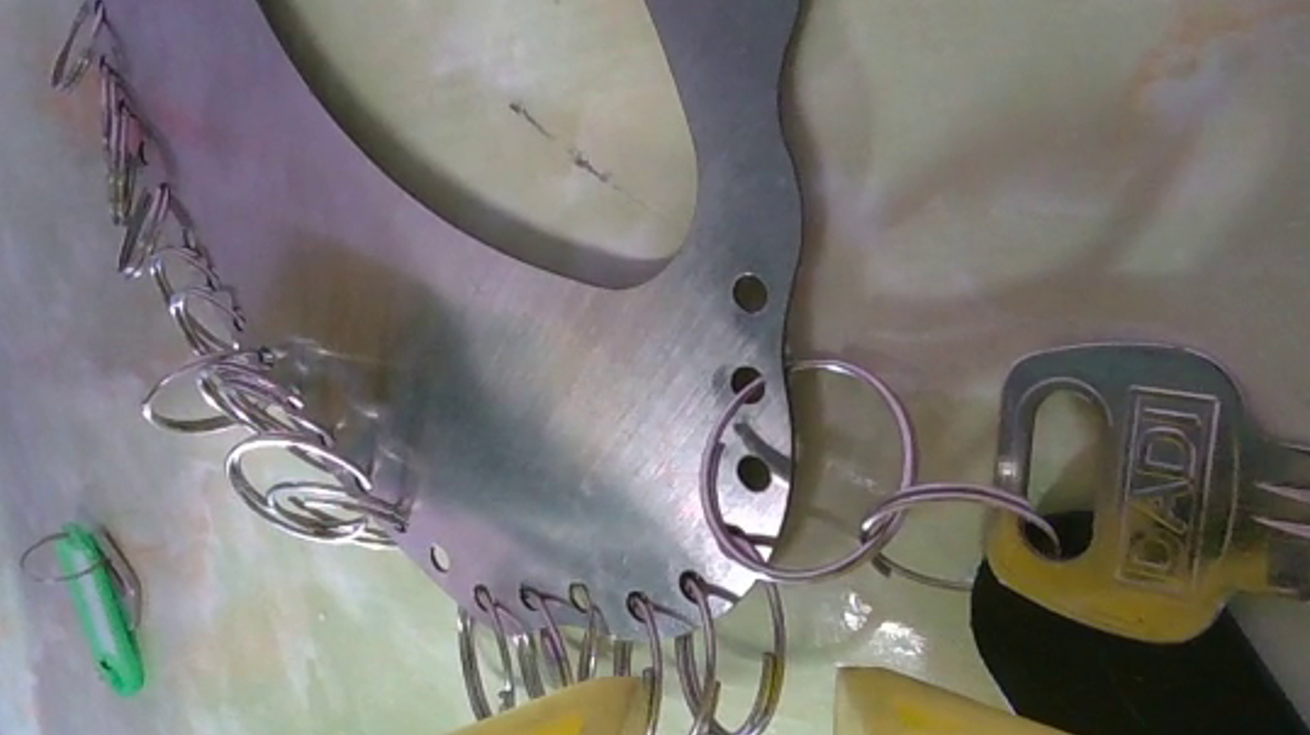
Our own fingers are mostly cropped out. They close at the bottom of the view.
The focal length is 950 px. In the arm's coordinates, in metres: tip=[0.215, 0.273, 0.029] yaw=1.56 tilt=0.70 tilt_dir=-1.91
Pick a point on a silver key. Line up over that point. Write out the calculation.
Silver key: pixel (1211, 509)
Going straight down, the gripper lands at: (833, 646)
Error right in the image ≈ 0.037 m
Error up in the image ≈ 0.024 m
Image right, in the arm's axes = (cos(yaw), sin(yaw)) = (cos(1.56), sin(1.56)) = (0.011, 1.000)
Image up, in the arm's axes = (-sin(yaw), cos(yaw)) = (-1.000, 0.011)
Move = error right × image right + error up × image up = 0.037 × (0.011, 1.000) + 0.024 × (-1.000, 0.011) = (-0.024, 0.037) m
New position = tip + move = (0.215, 0.273) + (-0.024, 0.037) = (0.191, 0.310) m
Length of the move = √((-0.024)² + 0.037²) = 0.044 m
Already lined up (within 0.02 m)? 0.044 ≥ 0.02, so no
